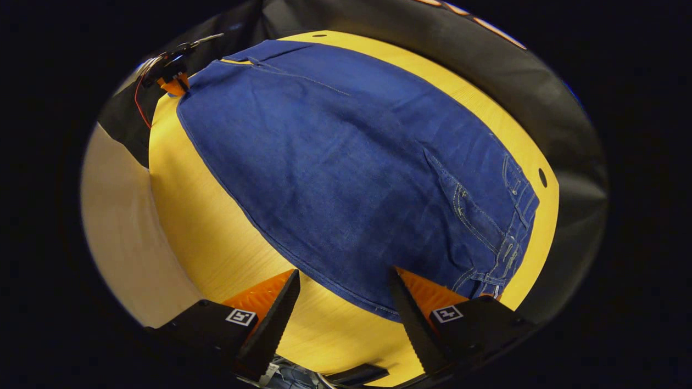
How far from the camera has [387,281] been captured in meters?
0.144

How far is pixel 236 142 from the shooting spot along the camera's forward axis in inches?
6.99

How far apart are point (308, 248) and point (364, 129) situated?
154mm

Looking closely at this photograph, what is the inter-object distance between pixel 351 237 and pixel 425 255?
7.7cm

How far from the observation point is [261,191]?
0.163m

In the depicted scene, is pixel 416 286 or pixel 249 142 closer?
pixel 416 286

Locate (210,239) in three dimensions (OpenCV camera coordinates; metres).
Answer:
(-0.159, 0.058, 0.153)

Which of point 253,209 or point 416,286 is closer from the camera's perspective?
point 416,286

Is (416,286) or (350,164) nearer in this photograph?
(416,286)

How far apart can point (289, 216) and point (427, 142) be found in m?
0.178

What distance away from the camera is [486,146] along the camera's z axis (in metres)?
0.191

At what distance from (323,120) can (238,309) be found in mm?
214

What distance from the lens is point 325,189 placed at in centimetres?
16.6

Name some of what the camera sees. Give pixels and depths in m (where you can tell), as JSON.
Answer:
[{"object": "yellow bench", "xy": [212, 228], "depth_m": 0.157}, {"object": "waist", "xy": [514, 222]}]

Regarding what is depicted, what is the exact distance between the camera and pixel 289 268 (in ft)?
0.498

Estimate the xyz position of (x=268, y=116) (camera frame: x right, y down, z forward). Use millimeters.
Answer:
(-98, -114, 189)

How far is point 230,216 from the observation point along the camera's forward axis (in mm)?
161

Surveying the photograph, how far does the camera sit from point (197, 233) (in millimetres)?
153
